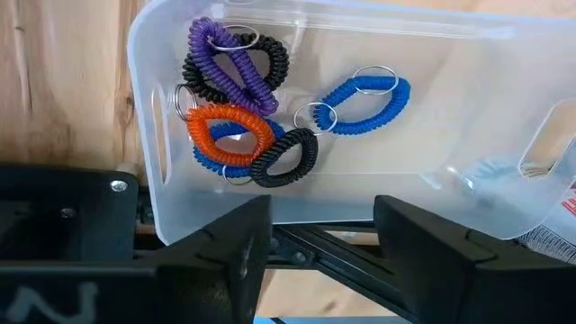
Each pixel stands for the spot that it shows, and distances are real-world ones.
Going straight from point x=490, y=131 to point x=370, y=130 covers 0.13 meters.
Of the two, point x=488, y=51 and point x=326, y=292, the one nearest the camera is point x=488, y=51.
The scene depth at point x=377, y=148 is 0.25 meters.
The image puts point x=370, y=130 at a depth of 0.22 meters.
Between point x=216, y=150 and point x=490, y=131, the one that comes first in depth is point x=216, y=150.
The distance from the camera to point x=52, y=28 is 0.16 meters.
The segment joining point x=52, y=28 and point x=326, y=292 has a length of 0.32 meters.
